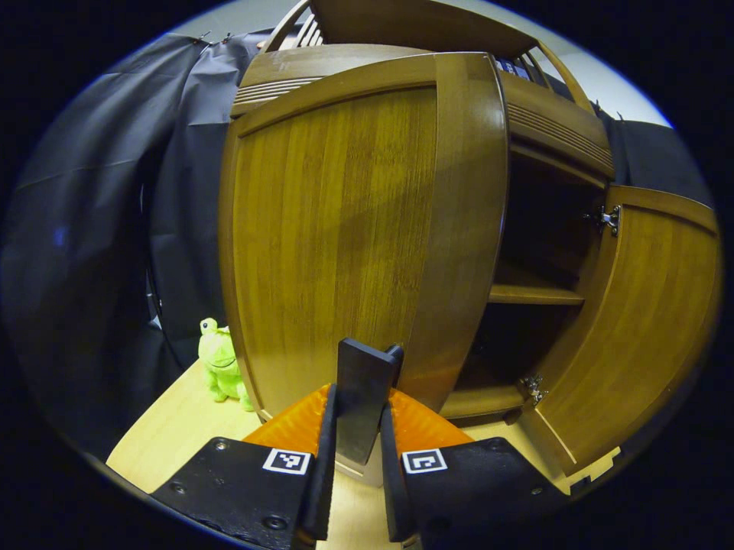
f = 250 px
camera depth of point (532,300) - 25.8cm.
point (172,224) distance from point (532,300) - 80.4cm.
estimated depth of point (200,121) - 44.2cm.
point (225,351) distance from viewpoint - 41.3cm.
point (241,115) vs point (206,147) nearer - Point (241,115).
estimated 3D distance, point (206,147) to point (241,115) - 48.0cm.
depth of point (159,245) - 49.0cm.
dist point (200,121) to point (225,351) - 71.1cm.
